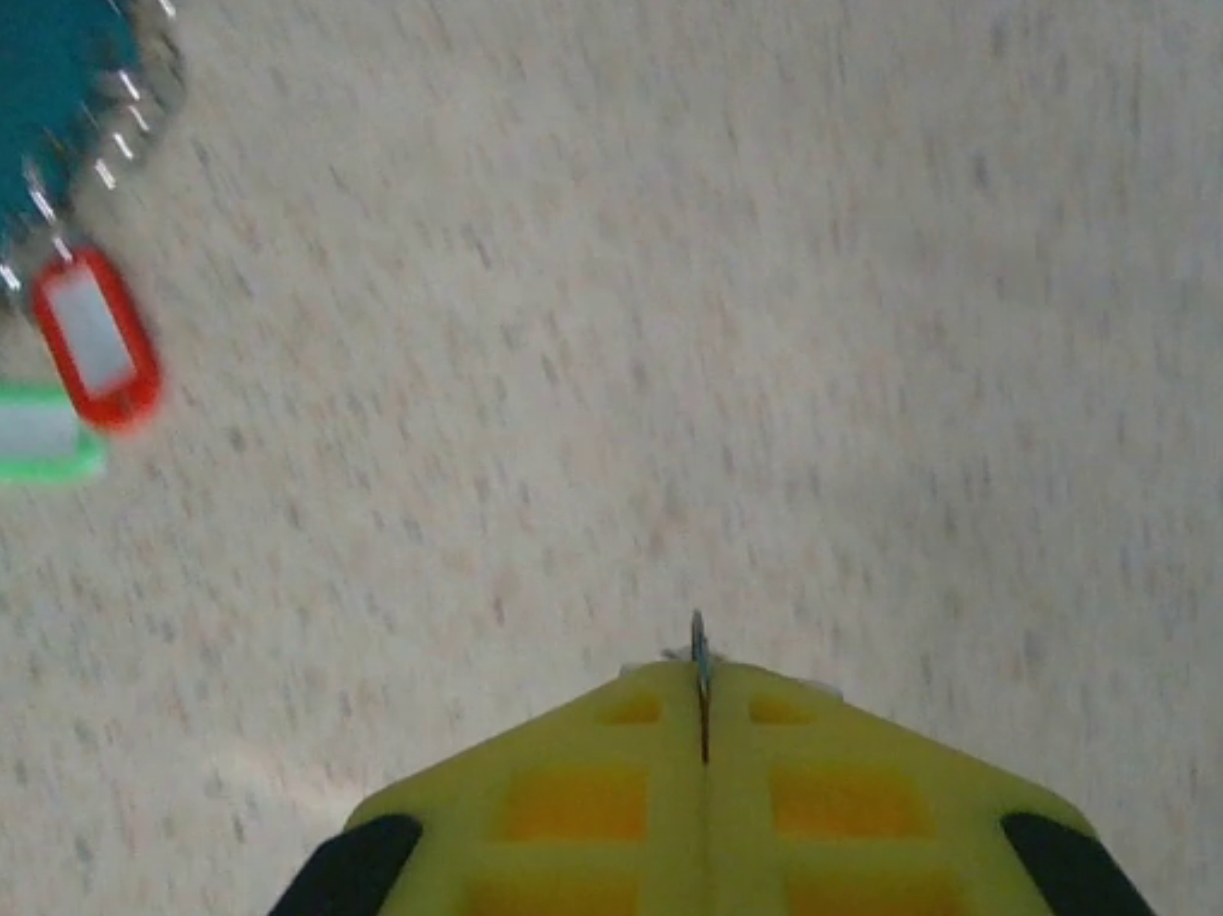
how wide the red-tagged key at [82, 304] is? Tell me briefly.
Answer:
The real-world width of the red-tagged key at [82, 304] is close to 2.4 cm.
